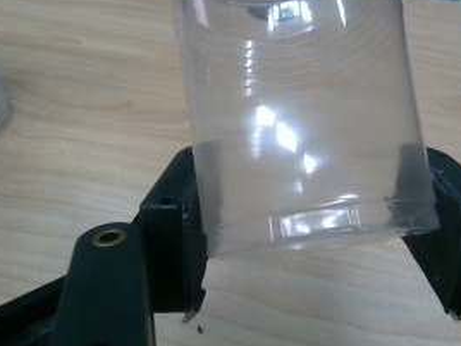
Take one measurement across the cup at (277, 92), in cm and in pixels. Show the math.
Physical span ≈ 5.1 cm
Opposite edges: (189, 107), (409, 72)
Apparent span = √((409 - 189)² + (107 - 72)²) = 223 px
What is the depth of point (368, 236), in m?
0.07
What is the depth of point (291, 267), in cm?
18.5
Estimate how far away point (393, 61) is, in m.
0.08
